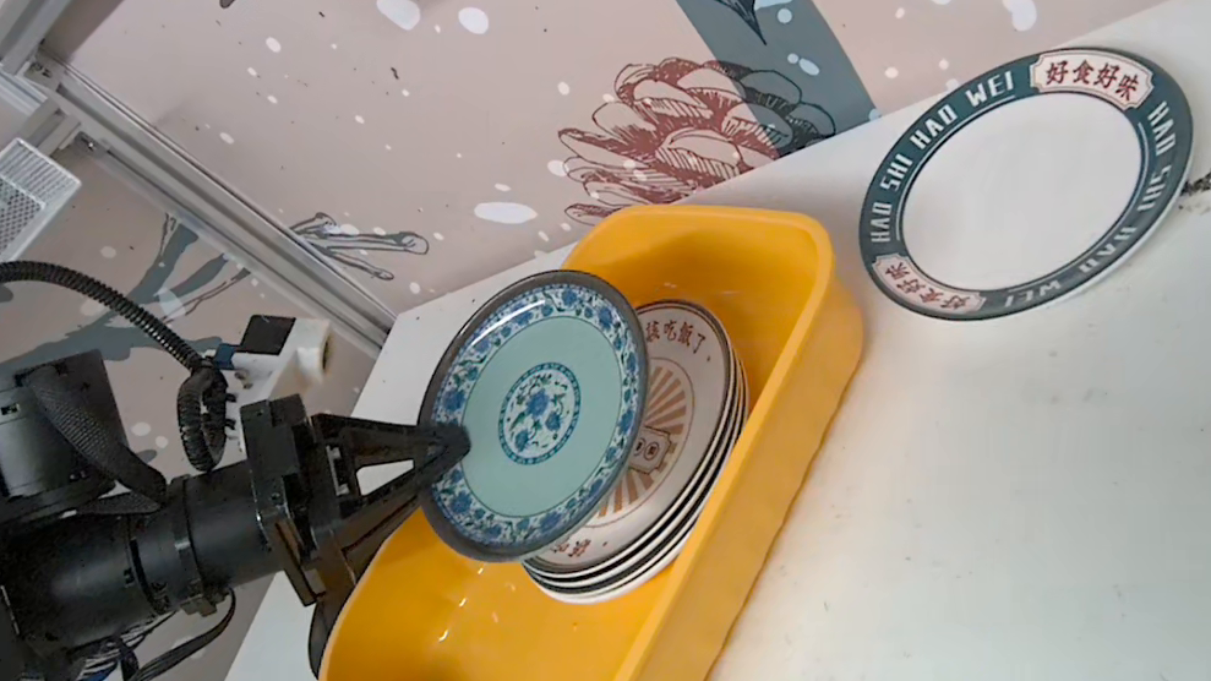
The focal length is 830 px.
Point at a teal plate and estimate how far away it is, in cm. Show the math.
Location: (539, 413)
Edges: (536, 278), (536, 556)
Size in the image = 556 − 278 = 278 px
True size ≈ 14.9 cm
Distance = focal length × true size ÷ size in the image = 830 × 14.9 ÷ 278 = 44.5 cm
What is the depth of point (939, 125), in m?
0.523
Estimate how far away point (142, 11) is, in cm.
69.5
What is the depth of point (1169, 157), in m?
0.405
